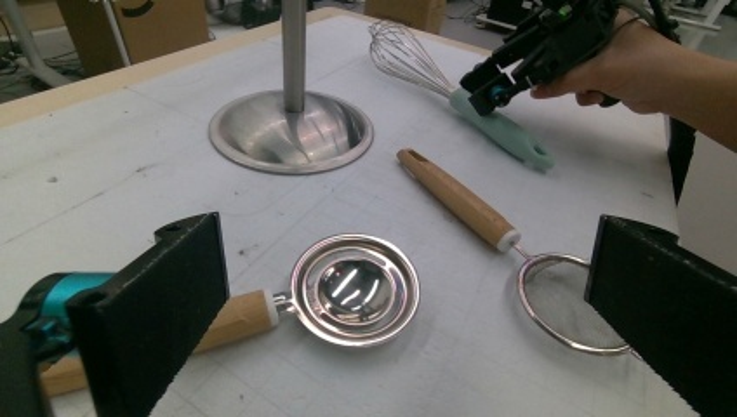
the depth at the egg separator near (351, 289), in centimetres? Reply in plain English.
Measured from the camera, the egg separator near (351, 289) is 20.4 centimetres away.
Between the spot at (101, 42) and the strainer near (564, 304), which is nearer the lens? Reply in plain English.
In the depth comparison of the strainer near (564, 304) and the spot at (101, 42), the closer one is the strainer near (564, 304).
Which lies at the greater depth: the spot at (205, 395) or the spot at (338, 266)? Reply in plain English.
Comparing the spot at (338, 266) and the spot at (205, 395), the more distant object is the spot at (338, 266).
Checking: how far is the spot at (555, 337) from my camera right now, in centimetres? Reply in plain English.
Relative to the camera, the spot at (555, 337) sits at a depth of 19.9 centimetres.
